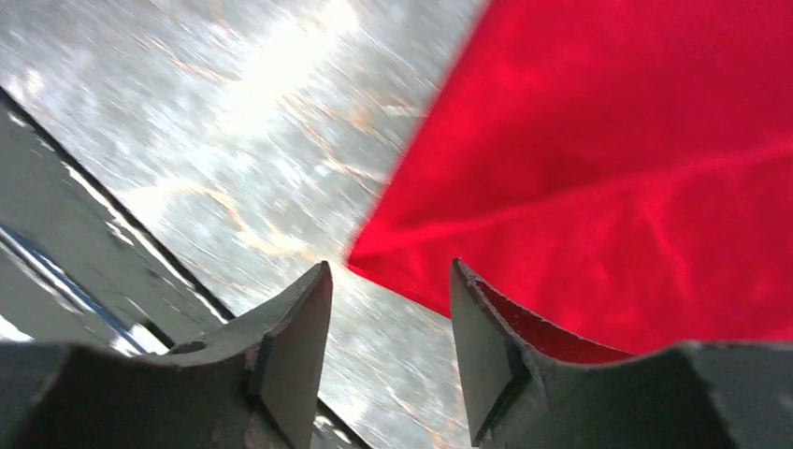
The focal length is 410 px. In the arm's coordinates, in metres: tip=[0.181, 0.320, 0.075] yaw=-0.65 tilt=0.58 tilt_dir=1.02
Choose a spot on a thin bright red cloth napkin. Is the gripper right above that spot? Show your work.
Thin bright red cloth napkin: pixel (593, 177)
Spot straight below the gripper: (400, 219)
Error right in the image ≈ 0.094 m
Error up in the image ≈ 0.024 m
Image right, in the arm's axes = (cos(yaw), sin(yaw)) = (cos(-0.65), sin(-0.65)) = (0.796, -0.605)
Image up, in the arm's axes = (-sin(yaw), cos(yaw)) = (0.605, 0.796)
Move = error right × image right + error up × image up = 0.094 × (0.796, -0.605) + 0.024 × (0.605, 0.796) = (0.089, -0.038) m
New position = tip + move = (0.181, 0.320) + (0.089, -0.038) = (0.270, 0.282) m
Distance to move = √(0.089² + (-0.038)²) = 0.097 m
Lined up (within 0.02 m)? 0.097 ≥ 0.02, so no
